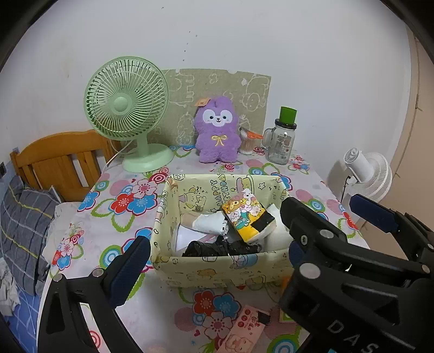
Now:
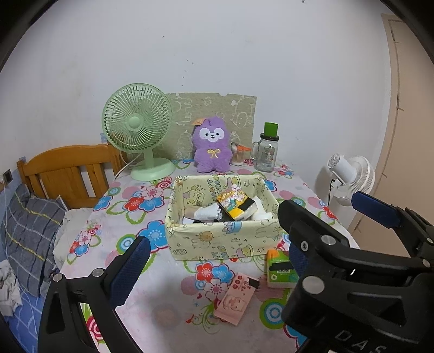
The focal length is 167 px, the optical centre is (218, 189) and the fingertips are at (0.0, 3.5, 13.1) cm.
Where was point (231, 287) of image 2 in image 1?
[236, 324]
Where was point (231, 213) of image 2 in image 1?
[242, 232]
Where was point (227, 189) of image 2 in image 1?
[237, 194]
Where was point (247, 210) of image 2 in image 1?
[264, 230]
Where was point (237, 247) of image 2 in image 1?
[246, 278]
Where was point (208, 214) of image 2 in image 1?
[211, 226]
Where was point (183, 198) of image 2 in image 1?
[179, 202]
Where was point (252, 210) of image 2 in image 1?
[270, 229]
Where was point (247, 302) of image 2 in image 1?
[254, 342]
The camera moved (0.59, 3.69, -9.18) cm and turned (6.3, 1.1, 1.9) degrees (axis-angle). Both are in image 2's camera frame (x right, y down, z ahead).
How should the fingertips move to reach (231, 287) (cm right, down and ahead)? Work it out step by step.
In image 1: (236, 324)
Lens distortion: too large to triangulate
Depth by eye ~ 23.7 cm
Right of the camera ~ 2.1 cm
Down from the camera ~ 15.8 cm
Offset = (right, down, depth) - fingertips = (2.1, 15.8, 23.7) - (0.0, 3.5, 13.1) = (2.1, 12.3, 10.6) cm
Between the fingers? no
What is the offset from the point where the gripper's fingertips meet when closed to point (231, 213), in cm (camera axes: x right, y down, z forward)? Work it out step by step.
In image 1: (242, 232)
Lens distortion: small
With the camera's turn undone = (242, 232) rotated by (-6.3, -1.1, -1.9) degrees = (241, 251)
Disparity in y = 251 - 213 = 38 px
Pixels from centre = 251 - 189 = 62 px
Depth = (focal length * move down - pixels from centre * move ahead) / disparity = (167 * 3.69 - 62 * (-9.18)) / 38 = (616.23 - (-569.16)) / 38 = 1185.39 / 38 = 31.2 cm
Right of the camera ~ 2.4 cm
Down from the camera ~ 4.3 cm
Offset = (right, down, depth) - fingertips = (2.4, 4.3, 31.2) - (0.0, 3.5, 13.1) = (2.4, 0.8, 18.1) cm
Between the fingers? no
